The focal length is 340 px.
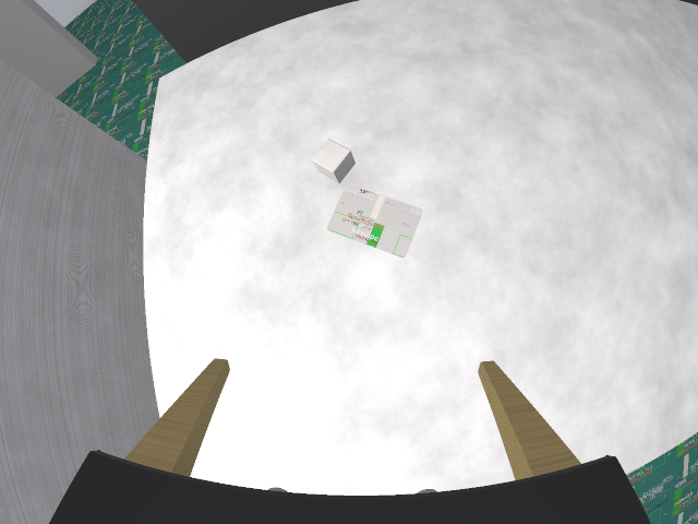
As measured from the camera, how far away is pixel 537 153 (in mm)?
319

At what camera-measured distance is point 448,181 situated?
1.089 ft

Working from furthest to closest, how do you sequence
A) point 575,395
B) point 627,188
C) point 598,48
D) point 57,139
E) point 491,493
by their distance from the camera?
point 57,139, point 598,48, point 627,188, point 575,395, point 491,493

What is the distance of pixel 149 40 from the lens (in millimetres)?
1849

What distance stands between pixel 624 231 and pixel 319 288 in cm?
34.1

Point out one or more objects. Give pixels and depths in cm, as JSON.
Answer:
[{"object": "block", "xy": [334, 161], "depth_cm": 32.9}, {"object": "card", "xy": [375, 221], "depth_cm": 33.7}]

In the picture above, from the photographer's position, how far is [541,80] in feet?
1.099

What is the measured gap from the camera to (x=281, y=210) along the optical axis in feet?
1.187

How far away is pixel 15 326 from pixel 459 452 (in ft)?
1.937

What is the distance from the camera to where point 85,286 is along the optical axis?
18.35 inches

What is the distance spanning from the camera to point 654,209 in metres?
0.276

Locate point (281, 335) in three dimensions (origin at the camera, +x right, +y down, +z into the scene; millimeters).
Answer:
(-68, 75, 333)

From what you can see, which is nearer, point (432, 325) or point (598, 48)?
point (432, 325)

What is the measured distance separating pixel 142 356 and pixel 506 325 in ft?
2.104

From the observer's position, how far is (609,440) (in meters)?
0.241

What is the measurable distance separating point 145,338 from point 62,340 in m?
0.209

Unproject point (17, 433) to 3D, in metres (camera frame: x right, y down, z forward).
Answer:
(-0.451, 0.234, 0.254)

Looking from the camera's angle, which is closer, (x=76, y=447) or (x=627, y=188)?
(x=627, y=188)
